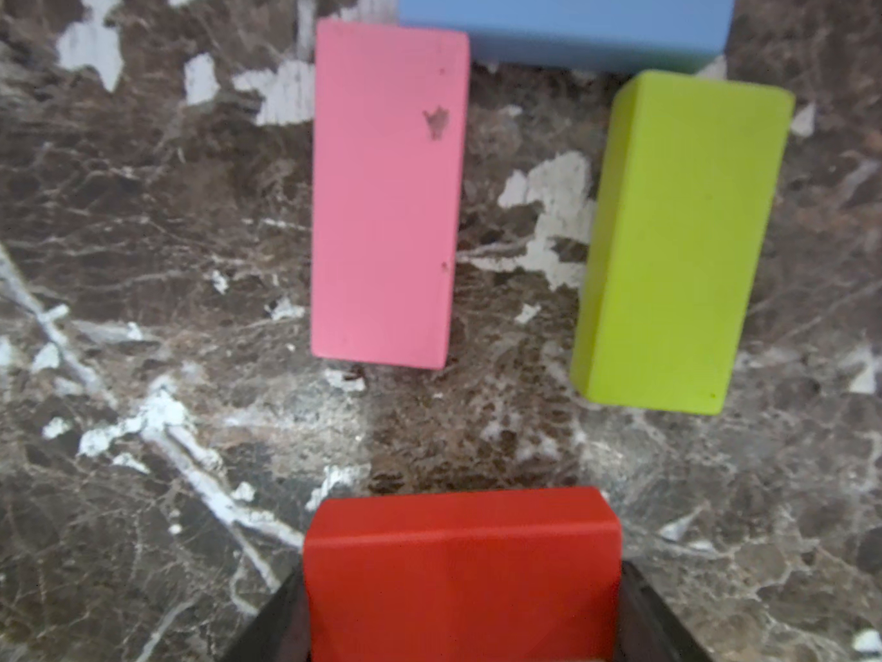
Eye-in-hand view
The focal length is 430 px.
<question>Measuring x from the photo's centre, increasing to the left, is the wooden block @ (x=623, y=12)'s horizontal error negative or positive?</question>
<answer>negative</answer>
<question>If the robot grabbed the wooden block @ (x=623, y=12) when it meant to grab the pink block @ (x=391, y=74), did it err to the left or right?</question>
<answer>right</answer>
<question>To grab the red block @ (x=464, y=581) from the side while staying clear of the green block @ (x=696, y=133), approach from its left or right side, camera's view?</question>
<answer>left</answer>
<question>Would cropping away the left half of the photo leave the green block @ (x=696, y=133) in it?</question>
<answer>yes</answer>
